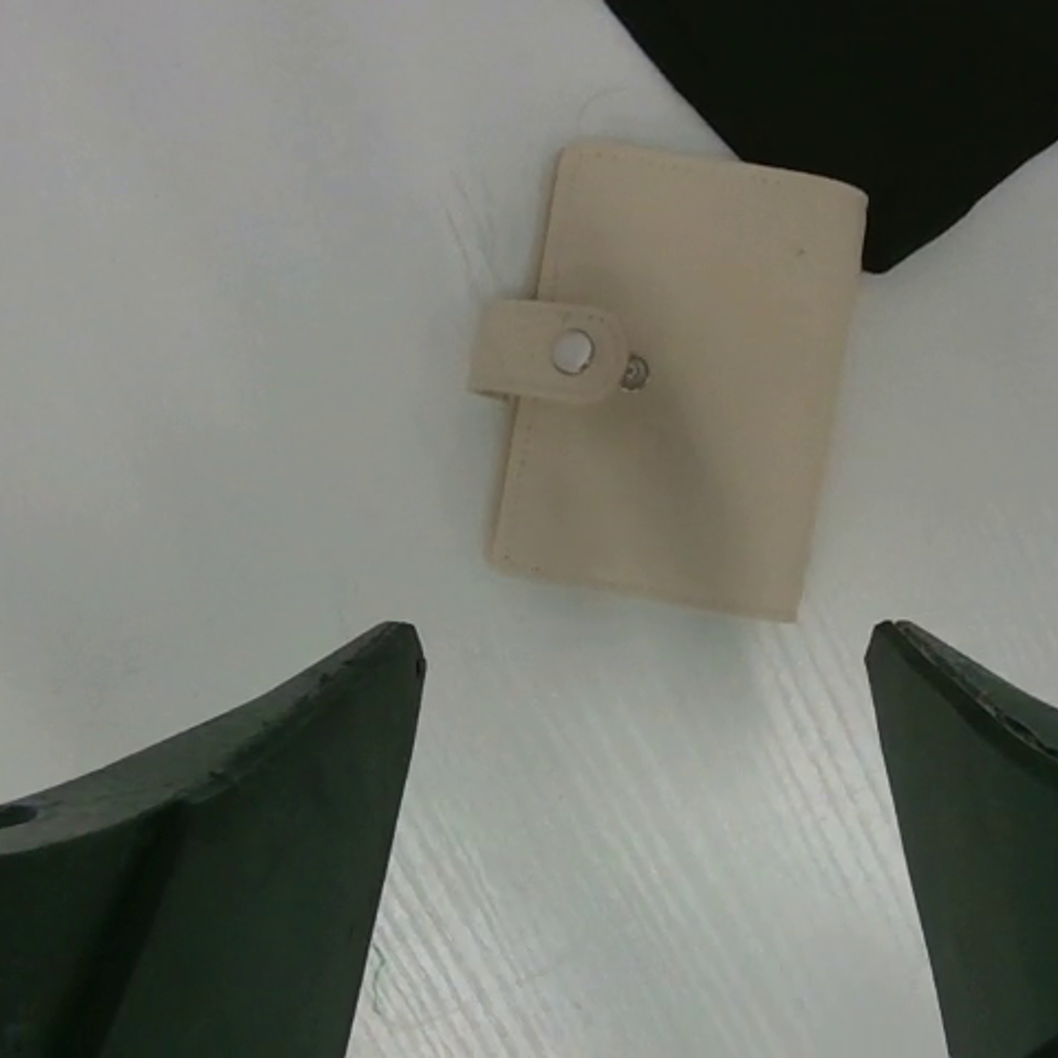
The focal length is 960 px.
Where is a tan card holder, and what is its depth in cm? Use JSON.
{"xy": [677, 382], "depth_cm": 22.4}
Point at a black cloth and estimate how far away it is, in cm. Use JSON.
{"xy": [891, 89], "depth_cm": 23.2}
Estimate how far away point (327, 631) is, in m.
0.236
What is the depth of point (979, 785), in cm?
10.2
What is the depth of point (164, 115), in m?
0.235
